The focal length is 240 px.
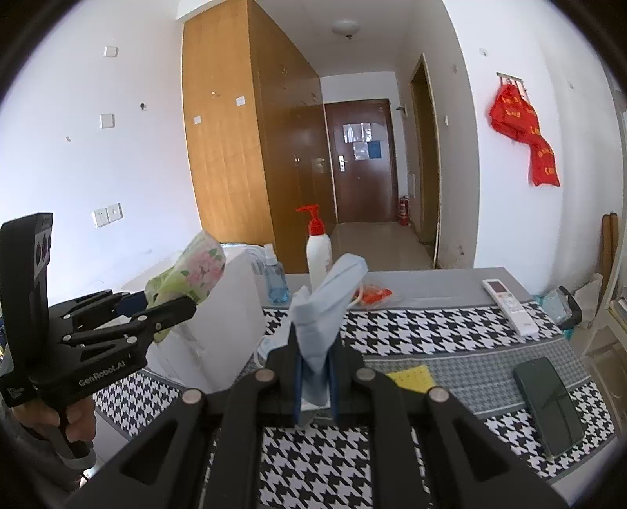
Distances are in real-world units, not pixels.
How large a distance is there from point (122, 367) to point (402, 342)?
34.3 cm

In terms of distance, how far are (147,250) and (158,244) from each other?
0.098 meters

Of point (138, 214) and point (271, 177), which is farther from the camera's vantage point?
point (271, 177)

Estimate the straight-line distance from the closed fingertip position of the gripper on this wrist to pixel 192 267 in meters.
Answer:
0.097

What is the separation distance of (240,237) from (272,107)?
94.4 cm

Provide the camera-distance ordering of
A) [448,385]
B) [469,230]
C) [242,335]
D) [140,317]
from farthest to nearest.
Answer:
[469,230] → [242,335] → [448,385] → [140,317]

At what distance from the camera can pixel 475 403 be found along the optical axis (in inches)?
8.00

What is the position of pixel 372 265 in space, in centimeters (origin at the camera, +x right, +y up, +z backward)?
(56.6, 0.8, -226.1)

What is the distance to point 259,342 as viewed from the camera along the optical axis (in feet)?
1.218

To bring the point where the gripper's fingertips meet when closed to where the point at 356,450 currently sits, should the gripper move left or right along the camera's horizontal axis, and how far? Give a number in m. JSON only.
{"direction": "right", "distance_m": 0.042}

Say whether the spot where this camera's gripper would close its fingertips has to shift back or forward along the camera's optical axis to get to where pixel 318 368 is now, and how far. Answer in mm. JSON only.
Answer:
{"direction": "back", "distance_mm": 41}

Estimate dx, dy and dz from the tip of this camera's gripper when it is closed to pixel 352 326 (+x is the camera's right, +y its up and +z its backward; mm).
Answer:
(63, -64, -258)

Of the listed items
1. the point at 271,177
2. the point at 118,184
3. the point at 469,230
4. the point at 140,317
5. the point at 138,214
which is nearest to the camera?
the point at 140,317

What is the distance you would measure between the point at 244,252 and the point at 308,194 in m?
2.082

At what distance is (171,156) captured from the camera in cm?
121.7

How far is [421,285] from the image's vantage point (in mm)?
473

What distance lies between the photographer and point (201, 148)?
133.5 cm

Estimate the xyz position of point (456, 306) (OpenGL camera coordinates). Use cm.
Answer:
(26.4, -7.4, -38.4)

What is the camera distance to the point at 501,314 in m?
0.331

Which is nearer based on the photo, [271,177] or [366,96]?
[271,177]

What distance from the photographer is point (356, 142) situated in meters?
3.231

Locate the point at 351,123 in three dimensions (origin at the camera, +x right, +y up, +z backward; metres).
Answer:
(0.563, 2.140, -3.124)

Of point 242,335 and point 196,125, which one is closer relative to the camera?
point 242,335

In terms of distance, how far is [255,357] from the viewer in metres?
0.342

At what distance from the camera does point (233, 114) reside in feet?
3.940

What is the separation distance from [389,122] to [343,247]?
207.5 cm

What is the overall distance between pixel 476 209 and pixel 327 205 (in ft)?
7.384
